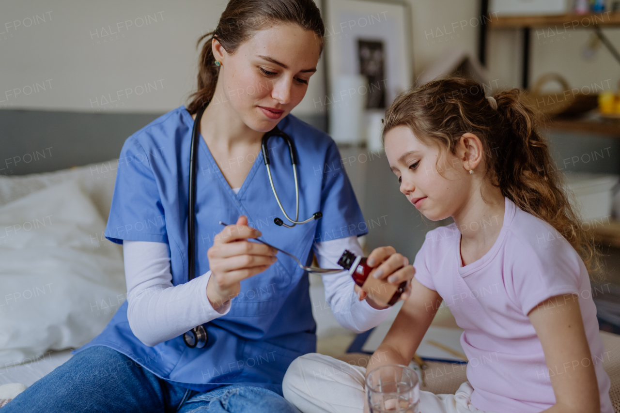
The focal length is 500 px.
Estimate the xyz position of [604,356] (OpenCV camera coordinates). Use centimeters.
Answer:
(70, 36, 118)

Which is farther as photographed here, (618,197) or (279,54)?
(618,197)

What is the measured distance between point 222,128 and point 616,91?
296cm

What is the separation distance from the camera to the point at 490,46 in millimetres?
3293

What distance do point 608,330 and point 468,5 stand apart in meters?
2.29

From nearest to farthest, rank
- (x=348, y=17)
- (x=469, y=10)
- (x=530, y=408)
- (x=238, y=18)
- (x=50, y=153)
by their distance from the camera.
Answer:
1. (x=530, y=408)
2. (x=238, y=18)
3. (x=50, y=153)
4. (x=348, y=17)
5. (x=469, y=10)

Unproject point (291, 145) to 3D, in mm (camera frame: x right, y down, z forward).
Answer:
(-44, -148, 1191)

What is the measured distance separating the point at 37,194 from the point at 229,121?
68cm

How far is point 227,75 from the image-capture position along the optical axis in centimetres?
104

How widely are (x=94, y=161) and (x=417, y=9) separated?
202cm

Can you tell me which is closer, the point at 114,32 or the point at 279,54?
the point at 279,54

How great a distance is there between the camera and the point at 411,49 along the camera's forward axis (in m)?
2.81

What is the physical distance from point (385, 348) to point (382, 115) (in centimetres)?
181

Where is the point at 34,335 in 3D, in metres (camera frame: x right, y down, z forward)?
(-0.67, 0.31, 1.21)

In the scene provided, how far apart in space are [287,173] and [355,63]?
1.59m

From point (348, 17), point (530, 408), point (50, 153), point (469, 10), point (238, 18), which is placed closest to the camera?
point (530, 408)

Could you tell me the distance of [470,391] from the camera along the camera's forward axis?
0.98 m

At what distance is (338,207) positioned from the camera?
3.89ft

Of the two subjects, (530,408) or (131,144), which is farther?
(131,144)

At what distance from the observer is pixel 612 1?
3059 mm

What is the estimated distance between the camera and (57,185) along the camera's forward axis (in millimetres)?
1460

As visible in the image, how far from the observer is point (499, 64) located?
336 cm

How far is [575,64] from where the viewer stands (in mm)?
3434
